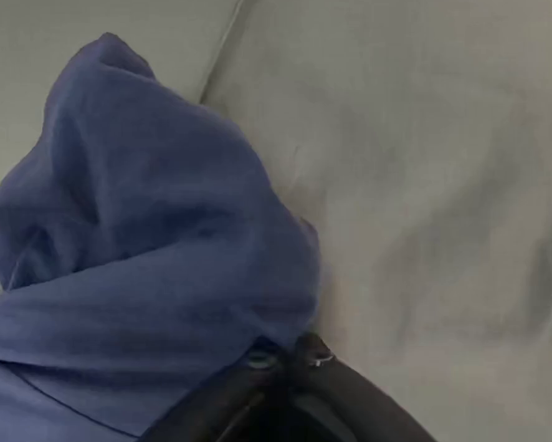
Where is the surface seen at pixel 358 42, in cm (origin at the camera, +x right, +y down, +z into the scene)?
(4.3, -9.3, 16.6)

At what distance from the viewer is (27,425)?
0.107 m

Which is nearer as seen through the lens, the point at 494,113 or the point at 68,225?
the point at 68,225

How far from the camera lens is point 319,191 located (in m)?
0.140

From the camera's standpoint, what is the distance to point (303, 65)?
16.1 centimetres

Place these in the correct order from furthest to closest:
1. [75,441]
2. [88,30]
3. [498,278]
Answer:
[88,30] > [498,278] > [75,441]

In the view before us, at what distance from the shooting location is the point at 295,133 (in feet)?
0.487

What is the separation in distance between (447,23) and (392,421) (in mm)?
208

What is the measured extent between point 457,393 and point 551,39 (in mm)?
233

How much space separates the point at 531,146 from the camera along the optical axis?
0.146 meters

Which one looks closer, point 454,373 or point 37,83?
point 454,373

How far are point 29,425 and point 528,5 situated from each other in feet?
1.260

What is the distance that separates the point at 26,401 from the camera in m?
0.111

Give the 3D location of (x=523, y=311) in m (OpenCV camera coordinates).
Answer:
(0.102, 0.040, 0.122)

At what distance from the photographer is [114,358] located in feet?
0.386

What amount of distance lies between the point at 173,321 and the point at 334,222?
0.231 feet

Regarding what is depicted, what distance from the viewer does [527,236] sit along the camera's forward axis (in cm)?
13.2

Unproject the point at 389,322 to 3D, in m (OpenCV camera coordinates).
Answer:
(0.041, 0.038, 0.123)

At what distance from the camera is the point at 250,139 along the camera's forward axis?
5.81 inches

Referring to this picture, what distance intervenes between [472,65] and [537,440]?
18.9 cm

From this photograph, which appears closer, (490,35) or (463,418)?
(463,418)

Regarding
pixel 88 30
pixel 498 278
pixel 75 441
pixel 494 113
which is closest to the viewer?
pixel 75 441

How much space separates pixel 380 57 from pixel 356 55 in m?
0.013
